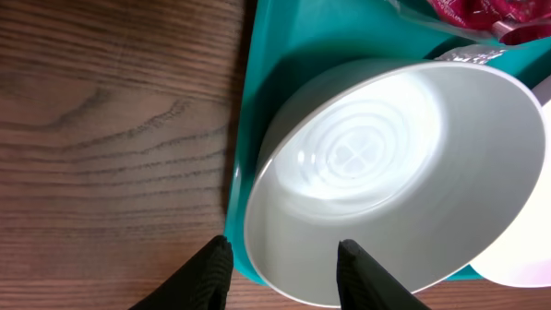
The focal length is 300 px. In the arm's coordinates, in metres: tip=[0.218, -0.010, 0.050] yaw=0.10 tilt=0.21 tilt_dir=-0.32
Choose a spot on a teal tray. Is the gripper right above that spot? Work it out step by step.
Teal tray: pixel (326, 24)
Where the gripper would land: (263, 166)
Error right in the picture ~ 0.028 m
Error up in the picture ~ 0.058 m
Picture right, in the arm's axes = (cos(yaw), sin(yaw)) = (cos(0.10), sin(0.10)) = (0.995, 0.100)
Picture up, in the arm's axes = (-sin(yaw), cos(yaw)) = (-0.100, 0.995)
Move = error right * picture right + error up * picture up = 0.028 * (0.995, 0.100) + 0.058 * (-0.100, 0.995) = (0.022, 0.061) m
New position = tip + move = (0.218, -0.010) + (0.022, 0.061) = (0.240, 0.051) m
Length of the move = sqrt(0.022**2 + 0.061**2) = 0.065 m
Lined up (within 0.02 m)? 0.065 >= 0.02, so no
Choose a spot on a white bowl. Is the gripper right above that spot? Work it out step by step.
White bowl: pixel (401, 154)
Where the gripper would land: (263, 166)
Error right in the picture ~ 0.071 m
Error up in the picture ~ -0.004 m
Picture right, in the arm's axes = (cos(yaw), sin(yaw)) = (cos(0.10), sin(0.10)) = (0.995, 0.100)
Picture up, in the arm's axes = (-sin(yaw), cos(yaw)) = (-0.100, 0.995)
Move = error right * picture right + error up * picture up = 0.071 * (0.995, 0.100) + (-0.004) * (-0.100, 0.995) = (0.071, 0.003) m
New position = tip + move = (0.218, -0.010) + (0.071, 0.003) = (0.289, -0.007) m
Length of the move = sqrt(0.071**2 + 0.003**2) = 0.071 m
Lined up (within 0.02 m)? 0.071 >= 0.02, so no
